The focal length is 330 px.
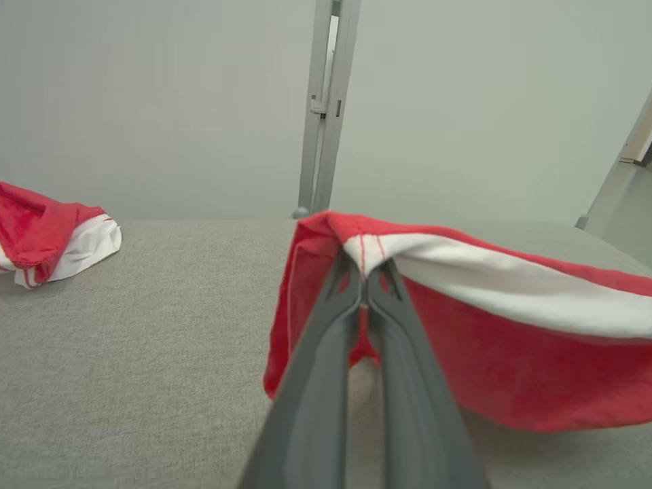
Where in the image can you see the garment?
(529,353)

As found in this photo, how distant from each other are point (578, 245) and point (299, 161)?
588mm

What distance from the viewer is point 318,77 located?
0.670 meters

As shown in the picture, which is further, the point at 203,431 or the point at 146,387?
the point at 146,387

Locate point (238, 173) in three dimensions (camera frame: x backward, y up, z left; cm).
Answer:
(-73.9, 15.7, 19.1)

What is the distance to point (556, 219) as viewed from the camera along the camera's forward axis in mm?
1043

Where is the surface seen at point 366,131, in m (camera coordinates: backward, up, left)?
(-0.744, 0.259, -0.092)

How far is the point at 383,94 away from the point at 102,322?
0.655 m

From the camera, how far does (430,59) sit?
2.262ft

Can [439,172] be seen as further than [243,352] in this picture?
Yes

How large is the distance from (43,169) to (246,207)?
38.2cm

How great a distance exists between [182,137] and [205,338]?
51.9 cm

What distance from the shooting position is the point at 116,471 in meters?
0.203

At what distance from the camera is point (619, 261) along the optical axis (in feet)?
1.708

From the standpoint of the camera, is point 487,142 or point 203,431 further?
point 487,142

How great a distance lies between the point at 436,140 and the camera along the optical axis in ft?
2.601

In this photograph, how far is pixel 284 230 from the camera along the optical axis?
0.462m

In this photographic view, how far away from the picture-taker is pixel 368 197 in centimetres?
83.7
